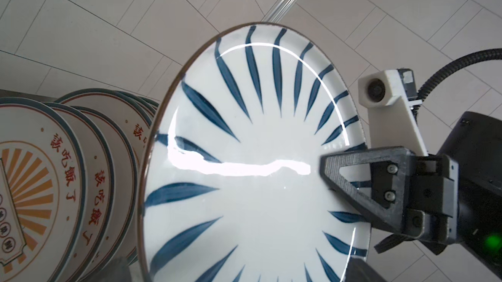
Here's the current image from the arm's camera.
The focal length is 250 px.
Give the along-axis distance from the fingertip plane to the plate at (x=252, y=237).
~4.7 centimeters.

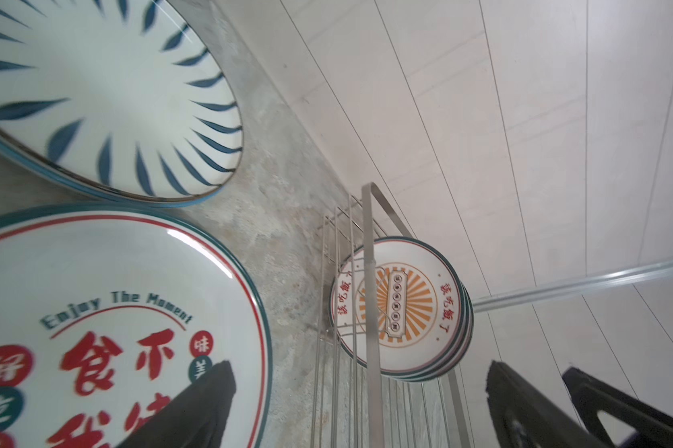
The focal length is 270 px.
Give the along-axis distance from the fingertip plane to the dish rack at (x=379, y=415).
~7.1 centimeters.

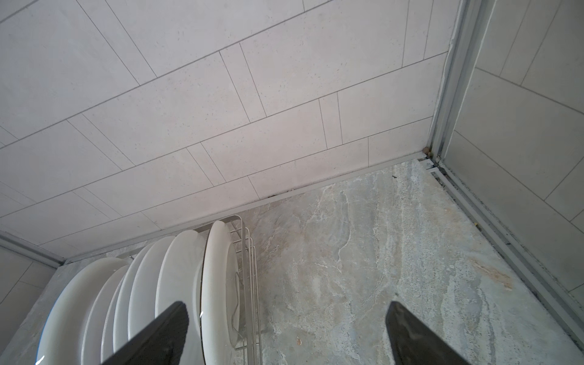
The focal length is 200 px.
Give the along-axis distance from the fingertip plane to the dish rack at (x=250, y=337).
~15.0 centimeters.

